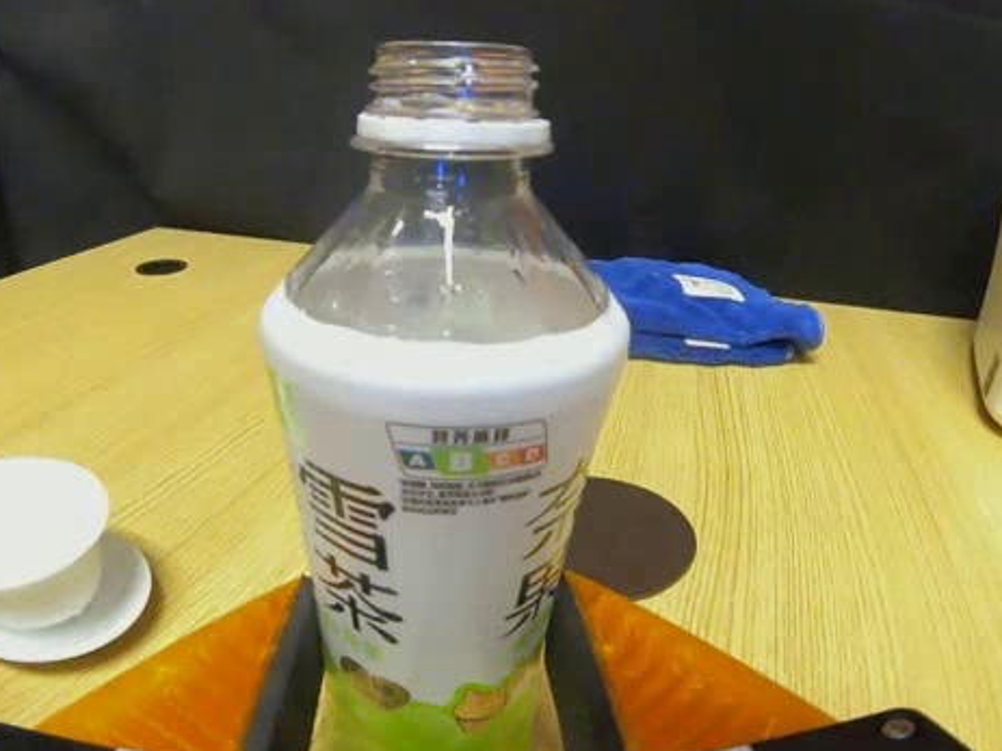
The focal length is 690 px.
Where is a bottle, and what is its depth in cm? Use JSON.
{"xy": [444, 330], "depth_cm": 8.7}
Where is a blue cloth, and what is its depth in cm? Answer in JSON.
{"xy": [732, 323], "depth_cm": 44.7}
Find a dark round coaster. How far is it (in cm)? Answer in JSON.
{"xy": [637, 546], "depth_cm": 26.9}
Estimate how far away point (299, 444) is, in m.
0.099
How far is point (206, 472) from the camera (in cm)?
32.7
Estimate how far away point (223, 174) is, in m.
0.691
